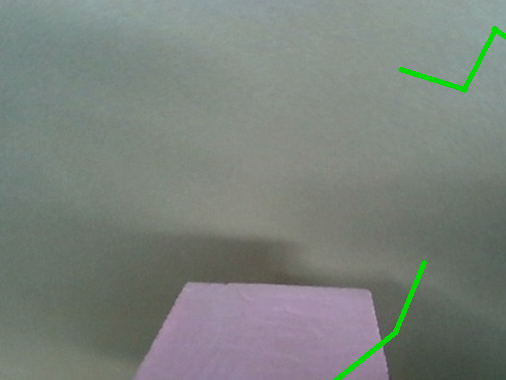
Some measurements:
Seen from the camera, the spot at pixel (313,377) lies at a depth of 10.9 cm.
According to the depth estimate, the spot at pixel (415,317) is 21.2 cm from the camera.
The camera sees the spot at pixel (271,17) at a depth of 18.8 cm.
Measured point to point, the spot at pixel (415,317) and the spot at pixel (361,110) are 10.0 cm apart.
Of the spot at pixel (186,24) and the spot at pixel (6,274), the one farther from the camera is the spot at pixel (6,274).
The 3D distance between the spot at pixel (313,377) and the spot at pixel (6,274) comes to 17.3 cm.
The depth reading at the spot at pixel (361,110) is 19.3 cm.
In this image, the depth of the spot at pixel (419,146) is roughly 19.3 cm.
